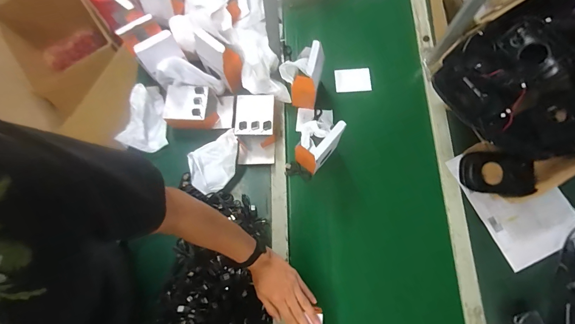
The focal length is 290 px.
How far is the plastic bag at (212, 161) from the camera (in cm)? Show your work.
Edges: (190, 179), (238, 151)
Physical size ≈ 14.0 cm
Size in the image = √((238 - 190)² + (179 - 151)²) = 56 px
Distance from the camera = focal length × physical size / size in the image = 290 × 14.0 / 56 = 72.5 cm
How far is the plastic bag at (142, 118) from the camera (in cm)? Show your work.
Edges: (141, 83), (141, 151)
Physical size ≈ 17.9 cm
Size in the image = 151 - 83 = 68 px
Distance from the camera = focal length × physical size / size in the image = 290 × 17.9 / 68 = 76.3 cm
